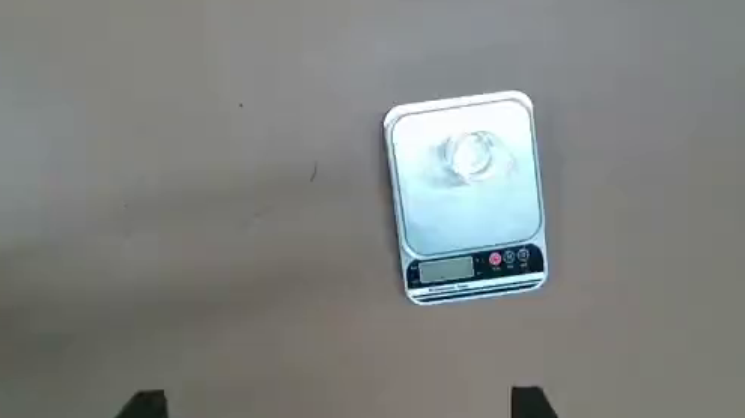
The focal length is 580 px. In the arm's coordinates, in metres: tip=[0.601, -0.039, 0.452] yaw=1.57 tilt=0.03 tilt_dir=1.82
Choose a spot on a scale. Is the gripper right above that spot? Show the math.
Scale: pixel (441, 215)
Going straight down, the gripper lands at: (357, 193)
Error right in the image: about 0.082 m
Error up in the image: about -0.019 m
Image right, in the arm's axes = (cos(yaw), sin(yaw)) = (cos(1.57), sin(1.57)) = (0.001, 1.000)
Image up, in the arm's axes = (-sin(yaw), cos(yaw)) = (-1.000, 0.001)
Move = error right * image right + error up * image up = 0.082 * (0.001, 1.000) + (-0.019) * (-1.000, 0.001) = (0.019, 0.082) m
New position = tip + move = (0.601, -0.039) + (0.019, 0.082) = (0.620, 0.043) m
Length of the move = sqrt(0.019^2 + 0.082^2) = 0.084 m
Lined up (within 0.02 m)? 0.084 >= 0.02, so no
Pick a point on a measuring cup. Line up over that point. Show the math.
Measuring cup: pixel (473, 157)
Going straight down, the gripper lands at: (357, 193)
Error right in the image: about 0.111 m
Error up in the image: about 0.039 m
Image right, in the arm's axes = (cos(yaw), sin(yaw)) = (cos(1.57), sin(1.57)) = (0.001, 1.000)
Image up, in the arm's axes = (-sin(yaw), cos(yaw)) = (-1.000, 0.001)
Move = error right * image right + error up * image up = 0.111 * (0.001, 1.000) + 0.039 * (-1.000, 0.001) = (-0.039, 0.111) m
New position = tip + move = (0.601, -0.039) + (-0.039, 0.111) = (0.562, 0.072) m
Length of the move = sqrt((-0.039)^2 + 0.111^2) = 0.118 m
Lined up before moving (within 0.02 m)? 0.118 >= 0.02, so no
